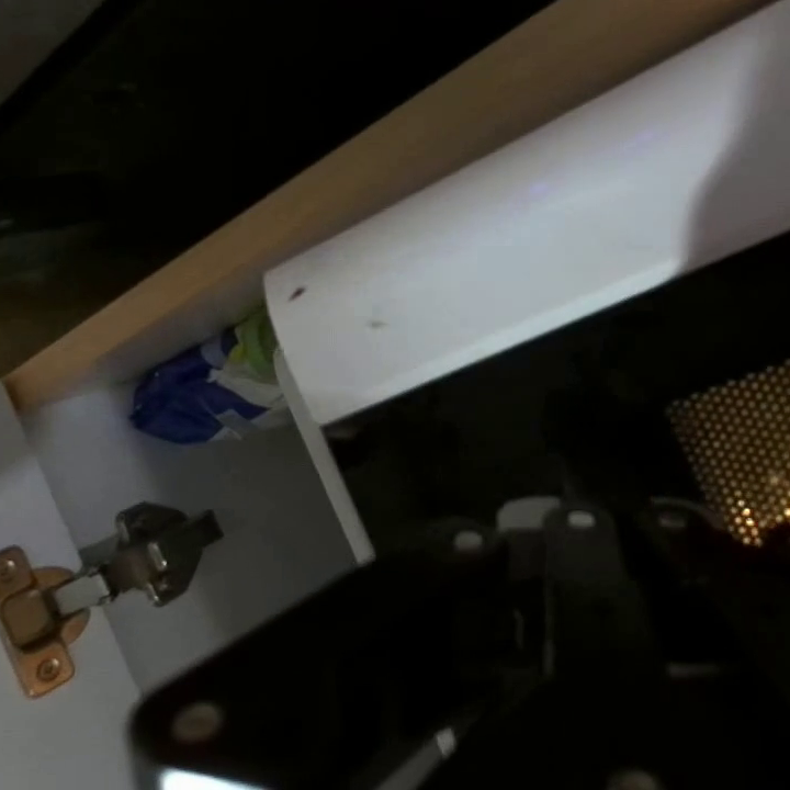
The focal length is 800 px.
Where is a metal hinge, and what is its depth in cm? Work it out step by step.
Pixel: (42, 599)
Edge pixels: (0, 632), (221, 536)
Size in pixels = √((221 - 0)² + (632 - 536)²) = 241 px
True size ≈ 11.0 cm
Depth = focal length × true size / size in pixels = 800 × 11.0 / 241 = 36.5 cm
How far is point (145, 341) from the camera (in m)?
0.34
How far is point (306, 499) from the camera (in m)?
0.49
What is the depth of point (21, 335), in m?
0.40
